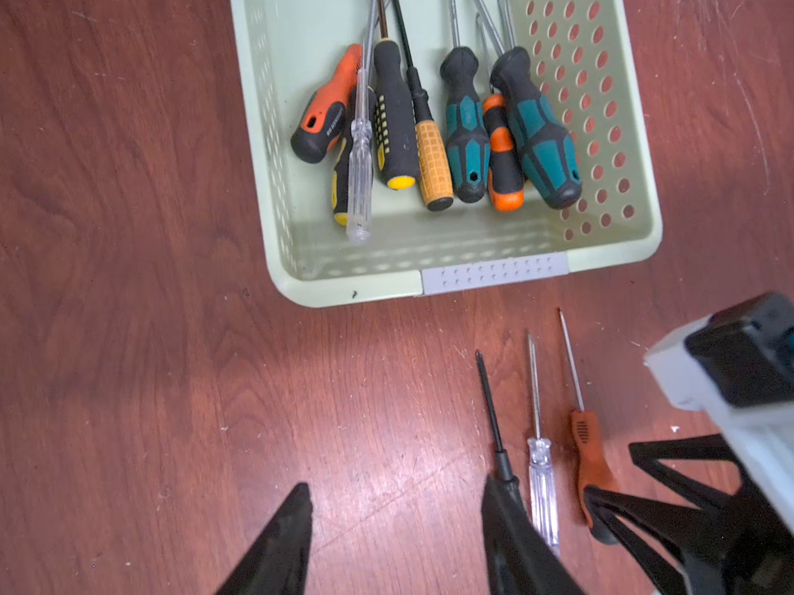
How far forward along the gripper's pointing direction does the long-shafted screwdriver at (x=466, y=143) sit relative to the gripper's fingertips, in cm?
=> 18.7cm
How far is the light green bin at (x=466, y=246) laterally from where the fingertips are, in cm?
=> 4.8cm to the right
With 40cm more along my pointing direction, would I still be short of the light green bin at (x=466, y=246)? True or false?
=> false
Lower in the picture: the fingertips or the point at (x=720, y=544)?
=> the point at (x=720, y=544)
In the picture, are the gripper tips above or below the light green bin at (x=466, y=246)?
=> below
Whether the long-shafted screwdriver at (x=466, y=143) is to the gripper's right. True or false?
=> true
